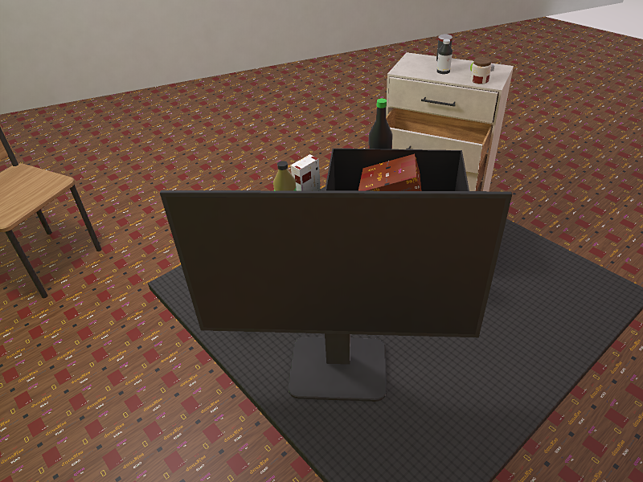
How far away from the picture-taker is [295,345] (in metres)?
1.267

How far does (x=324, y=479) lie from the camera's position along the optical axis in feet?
3.409

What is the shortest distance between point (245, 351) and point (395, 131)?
4.997ft

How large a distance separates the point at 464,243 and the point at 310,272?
29.4 centimetres

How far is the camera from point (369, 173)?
159.1 cm

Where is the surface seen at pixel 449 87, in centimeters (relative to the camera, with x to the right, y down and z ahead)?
(59.2, -70.7, 242.3)

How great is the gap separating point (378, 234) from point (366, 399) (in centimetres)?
41.2

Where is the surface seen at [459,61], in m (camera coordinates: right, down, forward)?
(0.684, -0.892, 2.603)

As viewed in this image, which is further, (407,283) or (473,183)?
(473,183)

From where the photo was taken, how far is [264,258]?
1.004 metres

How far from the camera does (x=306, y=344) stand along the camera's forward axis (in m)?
1.270

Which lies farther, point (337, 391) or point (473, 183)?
point (473, 183)

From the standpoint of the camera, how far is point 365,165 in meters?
1.679

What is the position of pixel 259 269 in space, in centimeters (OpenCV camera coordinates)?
(-12.2, 5.6, 102.5)

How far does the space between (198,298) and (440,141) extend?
1.634 m

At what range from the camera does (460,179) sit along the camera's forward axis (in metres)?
1.599

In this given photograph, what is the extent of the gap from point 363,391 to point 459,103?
1706 millimetres

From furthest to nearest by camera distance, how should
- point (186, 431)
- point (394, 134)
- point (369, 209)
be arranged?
point (394, 134) > point (186, 431) > point (369, 209)

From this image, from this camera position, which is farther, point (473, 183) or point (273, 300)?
point (473, 183)

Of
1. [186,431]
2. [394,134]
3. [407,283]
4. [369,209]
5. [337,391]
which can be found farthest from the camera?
[394,134]

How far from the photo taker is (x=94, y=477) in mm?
1908

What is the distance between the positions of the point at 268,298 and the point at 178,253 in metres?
0.202

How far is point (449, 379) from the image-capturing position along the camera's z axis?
1188mm
